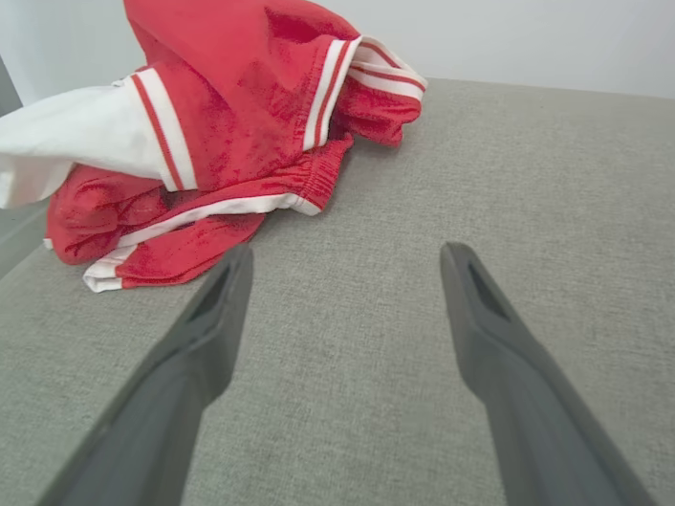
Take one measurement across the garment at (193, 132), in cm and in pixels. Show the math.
Real size ≈ 21.6 cm
Opposite edges: (64, 259), (322, 8)
Size in the image = √((322 − 64)² + (259 − 8)²) = 360 px
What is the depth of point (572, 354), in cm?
20.2
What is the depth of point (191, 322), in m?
0.084
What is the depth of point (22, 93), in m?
0.896
